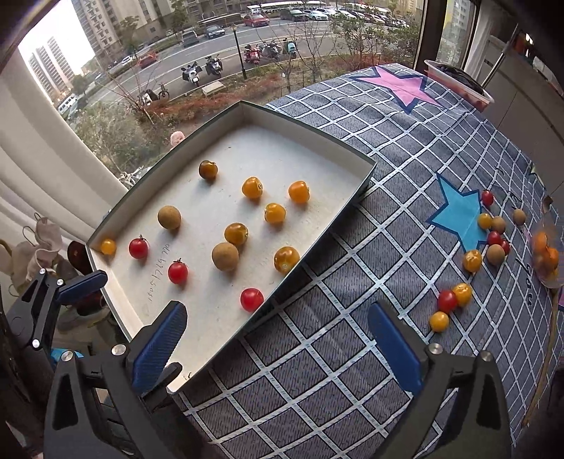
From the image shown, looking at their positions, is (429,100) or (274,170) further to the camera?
(429,100)

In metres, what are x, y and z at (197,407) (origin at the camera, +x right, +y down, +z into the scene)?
(-0.074, 0.157, 0.151)

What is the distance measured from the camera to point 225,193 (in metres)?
0.234

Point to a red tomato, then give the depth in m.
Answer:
(251, 299), 0.173 m

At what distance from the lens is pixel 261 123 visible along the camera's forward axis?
0.270 m

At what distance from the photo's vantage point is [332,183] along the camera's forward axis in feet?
0.748

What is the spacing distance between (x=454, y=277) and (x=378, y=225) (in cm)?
10.8

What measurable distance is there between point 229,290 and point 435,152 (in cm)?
33.5

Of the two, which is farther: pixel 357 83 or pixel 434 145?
pixel 357 83

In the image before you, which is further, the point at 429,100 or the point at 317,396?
the point at 429,100

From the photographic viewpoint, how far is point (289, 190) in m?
0.211

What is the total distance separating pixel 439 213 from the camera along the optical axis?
203 millimetres

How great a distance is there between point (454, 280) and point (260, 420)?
0.776 ft

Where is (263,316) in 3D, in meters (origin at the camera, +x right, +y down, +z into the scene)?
(-0.012, 0.066, 0.184)

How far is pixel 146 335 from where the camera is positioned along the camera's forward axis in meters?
0.075

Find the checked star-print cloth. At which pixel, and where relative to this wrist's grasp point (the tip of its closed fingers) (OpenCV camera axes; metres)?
(352,370), offset (0.065, 0.075, 0.027)

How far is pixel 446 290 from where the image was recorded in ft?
0.549

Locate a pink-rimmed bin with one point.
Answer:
[456, 85]

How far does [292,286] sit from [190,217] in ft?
0.435

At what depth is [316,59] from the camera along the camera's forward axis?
72.09 inches
